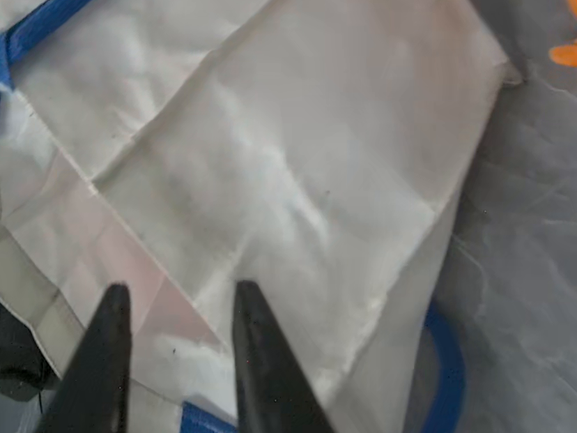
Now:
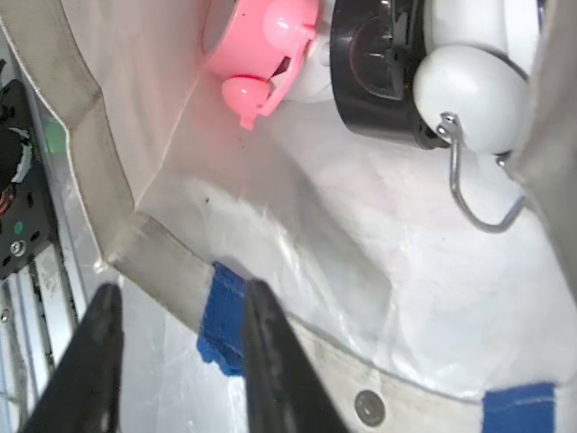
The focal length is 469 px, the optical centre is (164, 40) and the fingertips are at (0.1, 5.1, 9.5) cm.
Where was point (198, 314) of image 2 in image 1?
out of view
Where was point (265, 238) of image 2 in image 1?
[224, 371]
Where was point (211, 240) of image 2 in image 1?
[180, 384]
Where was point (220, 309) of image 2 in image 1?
out of view
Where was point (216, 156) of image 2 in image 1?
[183, 310]
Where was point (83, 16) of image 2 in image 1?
[39, 242]
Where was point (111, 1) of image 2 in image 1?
[63, 222]
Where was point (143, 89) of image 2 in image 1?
[110, 272]
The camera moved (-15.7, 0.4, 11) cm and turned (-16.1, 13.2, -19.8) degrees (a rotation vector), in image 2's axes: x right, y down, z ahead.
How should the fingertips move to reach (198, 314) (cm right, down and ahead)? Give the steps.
Same point in image 1: out of view, so can't triangulate
Depth by eye: about 23.8 cm
Right of the camera: about 1.7 cm
Down from the camera: about 13.0 cm
From the fingertips = (right, down, depth) - fingertips = (1.7, 13.0, 23.8) - (0.1, 5.1, 9.5) = (1.6, 7.9, 14.3) cm
Would closing now pinch that exact spot? no
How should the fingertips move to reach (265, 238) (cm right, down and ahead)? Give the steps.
Same point in image 1: (224, 371)
Lens distortion: small
Without the rotation = (224, 371) rotated by (16.1, -13.2, 19.8) degrees = (35, 192)
Disparity in x = 35 - 265 = -230 px
Pixels from centre = 35 - 164 = -129 px
Depth = (focal length * move right - pixels from centre * move ahead) / disparity = (469 * (-15.7) - (-129) * 11) / (-230) = (-7363.3 - (-1419)) / (-230) = -5944.3 / (-230) = 25.8 cm
Right of the camera: about 5.5 cm
Down from the camera: about 10.2 cm
From the fingertips = (right, down, depth) - fingertips = (5.5, 10.2, 25.8) - (0.1, 5.1, 9.5) = (5.4, 5.1, 16.3) cm
Would closing now pinch that exact spot? no
